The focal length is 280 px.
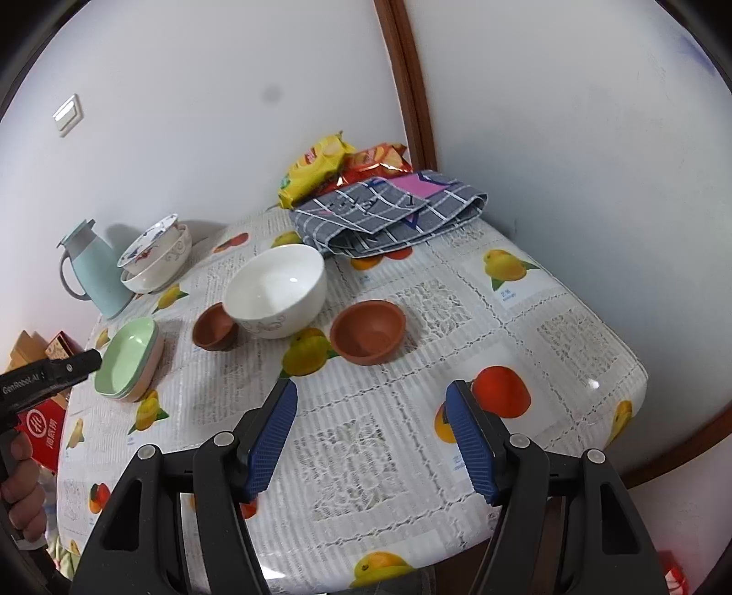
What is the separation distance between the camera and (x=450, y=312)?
0.277 m

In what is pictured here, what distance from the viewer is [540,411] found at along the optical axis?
0.616 feet

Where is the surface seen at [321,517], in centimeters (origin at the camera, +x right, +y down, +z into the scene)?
(-3.8, 15.6, 17.1)

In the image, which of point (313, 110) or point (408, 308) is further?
point (313, 110)

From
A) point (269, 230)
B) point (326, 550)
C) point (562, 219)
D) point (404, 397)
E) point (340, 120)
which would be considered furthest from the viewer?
point (340, 120)

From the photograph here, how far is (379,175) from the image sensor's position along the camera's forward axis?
1.582 feet

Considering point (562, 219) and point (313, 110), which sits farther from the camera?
point (313, 110)

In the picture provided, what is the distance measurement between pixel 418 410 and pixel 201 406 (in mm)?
233

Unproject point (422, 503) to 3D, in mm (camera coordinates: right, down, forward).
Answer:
(37, 138, 168)

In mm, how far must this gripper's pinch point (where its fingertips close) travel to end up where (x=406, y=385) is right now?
117

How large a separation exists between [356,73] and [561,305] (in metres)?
0.643

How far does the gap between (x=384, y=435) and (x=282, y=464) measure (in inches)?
3.62

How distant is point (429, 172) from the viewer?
0.452 metres

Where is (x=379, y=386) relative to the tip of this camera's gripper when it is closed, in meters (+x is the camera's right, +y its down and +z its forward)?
(0.006, 0.029, 0.115)

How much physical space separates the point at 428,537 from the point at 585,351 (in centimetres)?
21.2

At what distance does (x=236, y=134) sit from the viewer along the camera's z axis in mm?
486

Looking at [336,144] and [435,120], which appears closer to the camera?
[336,144]

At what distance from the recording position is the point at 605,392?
7.10 inches

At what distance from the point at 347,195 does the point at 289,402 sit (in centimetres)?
39.5

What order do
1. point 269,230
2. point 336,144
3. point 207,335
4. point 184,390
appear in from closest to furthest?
point 184,390, point 207,335, point 336,144, point 269,230

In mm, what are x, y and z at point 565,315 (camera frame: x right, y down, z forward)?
(197, 3, 239)

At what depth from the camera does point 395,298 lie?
12.23 inches

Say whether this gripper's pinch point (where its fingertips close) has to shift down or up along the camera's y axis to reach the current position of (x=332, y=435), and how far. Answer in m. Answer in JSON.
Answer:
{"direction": "down", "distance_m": 0.066}

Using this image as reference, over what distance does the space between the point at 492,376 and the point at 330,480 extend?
0.158m

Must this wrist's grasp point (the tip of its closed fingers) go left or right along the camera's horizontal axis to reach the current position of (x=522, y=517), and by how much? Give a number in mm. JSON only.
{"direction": "right", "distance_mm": 33}

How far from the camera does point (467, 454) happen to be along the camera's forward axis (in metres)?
0.083

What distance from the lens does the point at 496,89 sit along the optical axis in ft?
1.078
